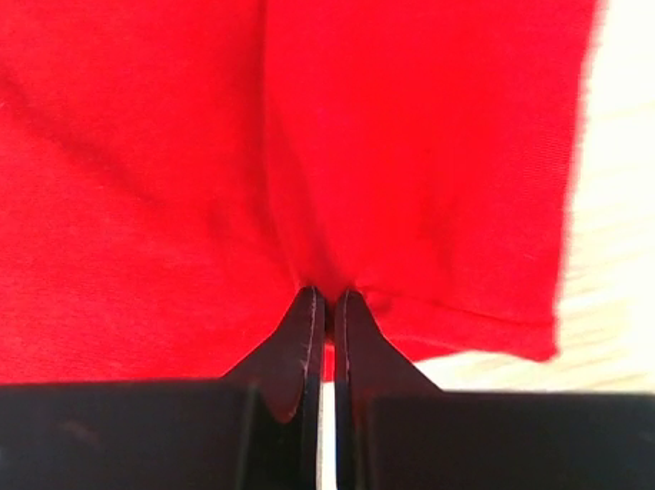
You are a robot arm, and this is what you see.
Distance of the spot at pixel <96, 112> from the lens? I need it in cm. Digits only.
12.7

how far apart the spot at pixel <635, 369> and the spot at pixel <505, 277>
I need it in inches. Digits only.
2.8

